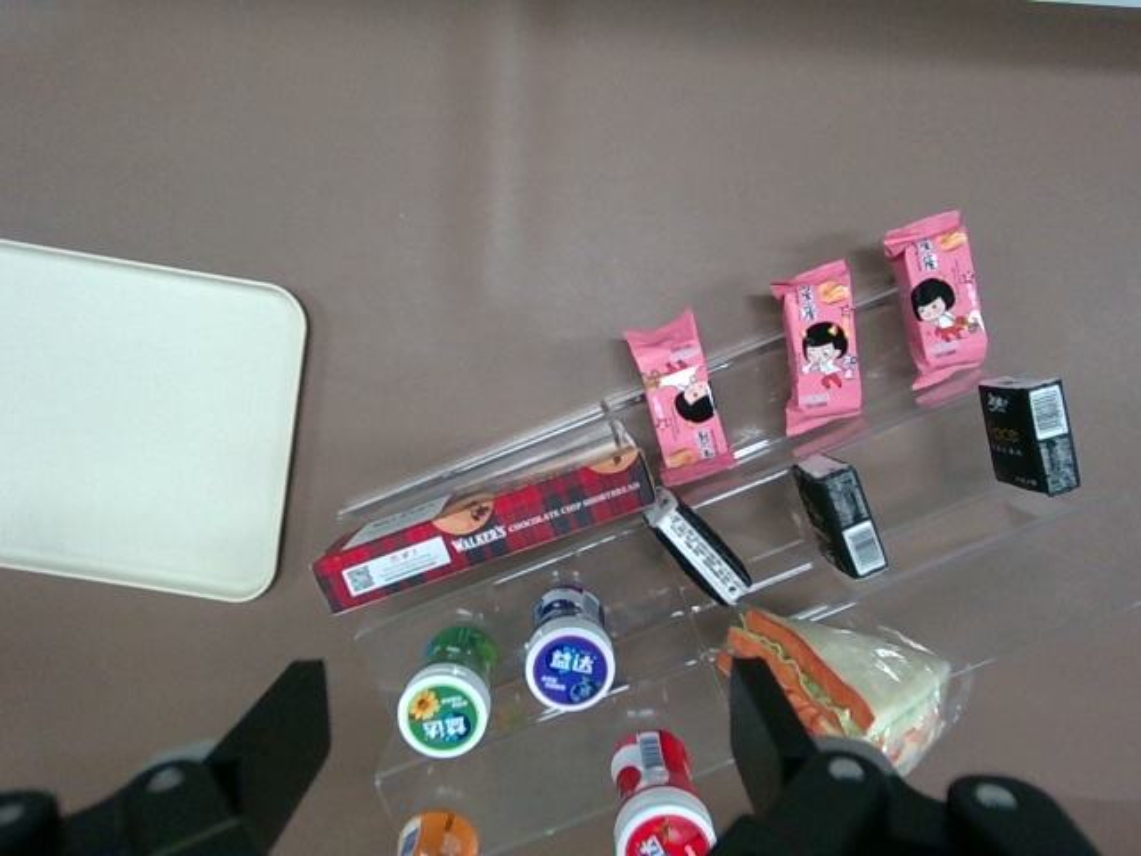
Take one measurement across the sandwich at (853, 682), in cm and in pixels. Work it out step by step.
True span ≈ 13.2 cm
Endpoints: (732, 628), (943, 723)
Apparent span = √((943 - 732)² + (723 - 628)²) = 231 px
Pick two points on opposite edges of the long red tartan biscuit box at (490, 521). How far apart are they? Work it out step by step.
True span ≈ 23.7 cm
Endpoints: (316, 581), (645, 469)
Apparent span = √((645 - 316)² + (581 - 469)²) = 348 px
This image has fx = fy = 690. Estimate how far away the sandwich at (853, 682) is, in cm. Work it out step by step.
Distance from the camera = focal length · true span / apparent span = 690 · 13.2 / 231 = 39.4 cm
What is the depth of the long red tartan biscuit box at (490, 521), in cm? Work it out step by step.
Distance from the camera = focal length · true span / apparent span = 690 · 23.7 / 348 = 47.0 cm
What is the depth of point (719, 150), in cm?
55.3
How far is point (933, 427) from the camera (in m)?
0.572
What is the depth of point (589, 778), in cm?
58.6
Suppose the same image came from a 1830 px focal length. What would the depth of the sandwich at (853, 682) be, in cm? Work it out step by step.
Distance from the camera = focal length · true span / apparent span = 1830 · 13.2 / 231 = 104.6 cm
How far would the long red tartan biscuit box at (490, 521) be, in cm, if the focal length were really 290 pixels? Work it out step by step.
Distance from the camera = focal length · true span / apparent span = 290 · 23.7 / 348 = 19.8 cm
